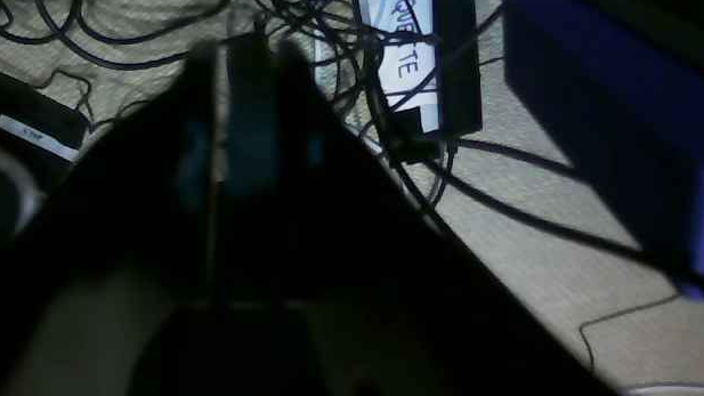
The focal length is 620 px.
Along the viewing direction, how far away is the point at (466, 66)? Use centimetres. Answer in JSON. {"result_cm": 70.5}
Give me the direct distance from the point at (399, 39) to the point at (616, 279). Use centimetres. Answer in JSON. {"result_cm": 55.2}
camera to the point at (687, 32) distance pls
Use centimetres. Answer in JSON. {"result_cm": 16.6}
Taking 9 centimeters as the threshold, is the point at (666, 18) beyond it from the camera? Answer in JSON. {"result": true}
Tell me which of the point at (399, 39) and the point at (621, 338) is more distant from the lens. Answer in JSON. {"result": "point at (621, 338)"}
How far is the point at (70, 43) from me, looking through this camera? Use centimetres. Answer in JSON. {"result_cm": 66.4}
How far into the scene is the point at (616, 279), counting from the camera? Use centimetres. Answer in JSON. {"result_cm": 101.5}
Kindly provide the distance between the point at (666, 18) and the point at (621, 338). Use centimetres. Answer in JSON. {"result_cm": 100.4}
